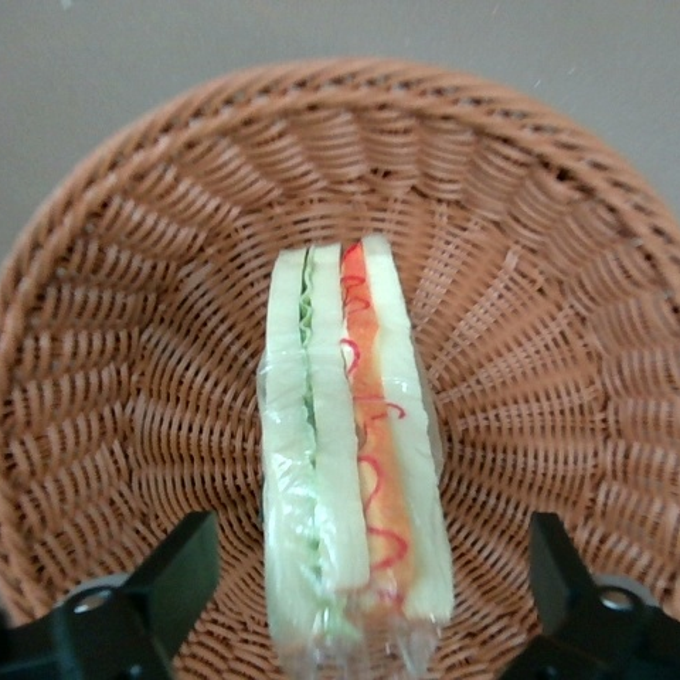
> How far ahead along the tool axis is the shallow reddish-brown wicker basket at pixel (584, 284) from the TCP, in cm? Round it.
~8 cm
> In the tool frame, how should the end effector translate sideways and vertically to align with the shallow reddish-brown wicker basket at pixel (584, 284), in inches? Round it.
Right: 3 in; up: 3 in
